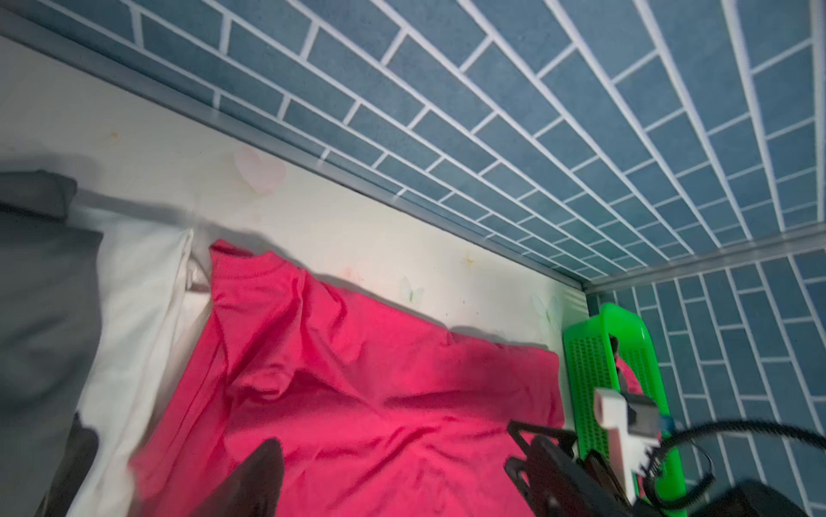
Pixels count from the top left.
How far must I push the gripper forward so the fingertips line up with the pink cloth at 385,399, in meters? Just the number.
0.179
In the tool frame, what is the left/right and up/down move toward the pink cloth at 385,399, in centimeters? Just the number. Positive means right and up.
-1.6, -17.3
